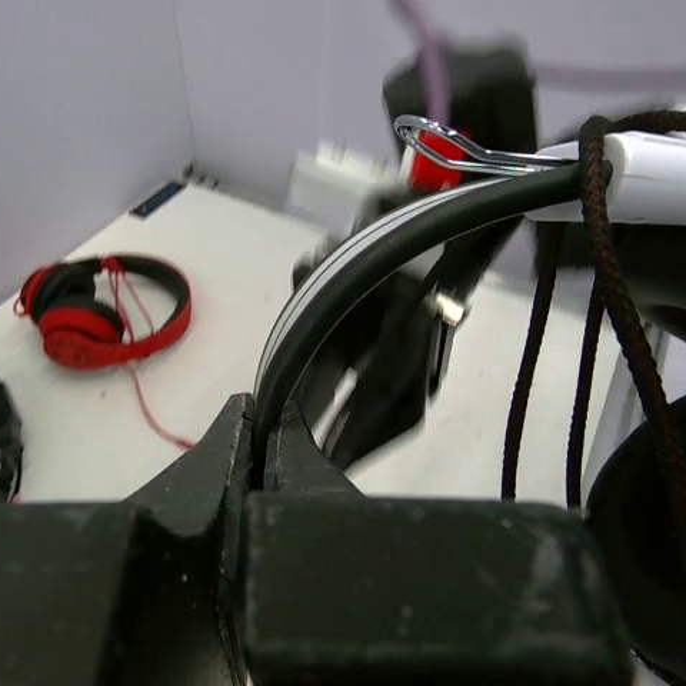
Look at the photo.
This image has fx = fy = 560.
<question>Is it true that the headphones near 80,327 is anywhere but the right half of the image?</question>
<answer>yes</answer>
<question>Moving sideways, through which edge could the black ear cushion near 67,279 leave the frame after the shorter trip: left or right?</question>
<answer>left</answer>
<question>Is the headphones farther from the left or right edge of the photo?</question>
<answer>right</answer>
